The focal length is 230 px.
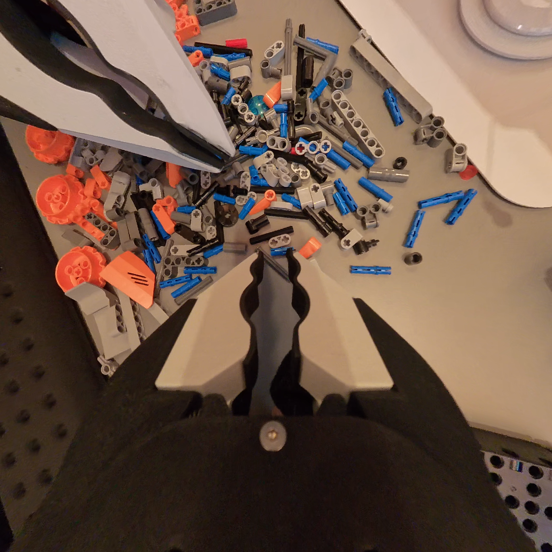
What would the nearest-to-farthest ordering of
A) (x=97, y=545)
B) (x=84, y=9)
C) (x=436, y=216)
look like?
(x=97, y=545)
(x=84, y=9)
(x=436, y=216)

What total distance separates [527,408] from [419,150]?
0.165 meters

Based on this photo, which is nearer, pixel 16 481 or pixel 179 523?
pixel 179 523

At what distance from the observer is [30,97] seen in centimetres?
8.4

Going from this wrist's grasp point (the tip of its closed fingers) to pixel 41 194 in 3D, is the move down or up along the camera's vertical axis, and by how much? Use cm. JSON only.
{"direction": "up", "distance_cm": 4.8}

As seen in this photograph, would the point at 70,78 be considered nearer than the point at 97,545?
No

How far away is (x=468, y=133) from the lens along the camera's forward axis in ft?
0.468

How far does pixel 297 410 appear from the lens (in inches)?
5.95

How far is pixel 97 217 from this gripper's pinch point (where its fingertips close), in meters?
0.140

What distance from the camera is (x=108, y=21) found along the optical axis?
7.2 cm

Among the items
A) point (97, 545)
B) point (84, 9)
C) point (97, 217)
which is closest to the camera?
point (97, 545)

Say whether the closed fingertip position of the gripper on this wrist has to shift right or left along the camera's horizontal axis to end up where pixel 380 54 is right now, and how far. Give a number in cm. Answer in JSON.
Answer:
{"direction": "right", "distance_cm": 6.7}

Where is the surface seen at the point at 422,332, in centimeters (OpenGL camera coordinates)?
(9.0, -3.5, -14.3)

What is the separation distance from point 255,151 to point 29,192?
0.200 metres

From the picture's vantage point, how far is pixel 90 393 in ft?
0.531

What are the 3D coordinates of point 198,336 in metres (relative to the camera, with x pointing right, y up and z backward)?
(-0.026, -0.020, -0.077)

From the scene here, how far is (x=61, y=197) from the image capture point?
178 millimetres

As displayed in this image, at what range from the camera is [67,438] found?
154mm

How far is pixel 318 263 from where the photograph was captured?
0.512 feet

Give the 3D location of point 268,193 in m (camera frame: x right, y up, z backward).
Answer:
(-0.005, 0.056, -0.157)

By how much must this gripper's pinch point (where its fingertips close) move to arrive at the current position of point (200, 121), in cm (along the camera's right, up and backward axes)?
(-3.2, 4.9, 5.7)

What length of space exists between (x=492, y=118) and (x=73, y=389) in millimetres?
323

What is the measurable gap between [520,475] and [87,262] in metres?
0.286

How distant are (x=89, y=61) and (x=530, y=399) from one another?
11.07 inches

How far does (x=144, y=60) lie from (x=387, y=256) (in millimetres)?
149

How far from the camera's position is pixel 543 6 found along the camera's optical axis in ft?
0.435
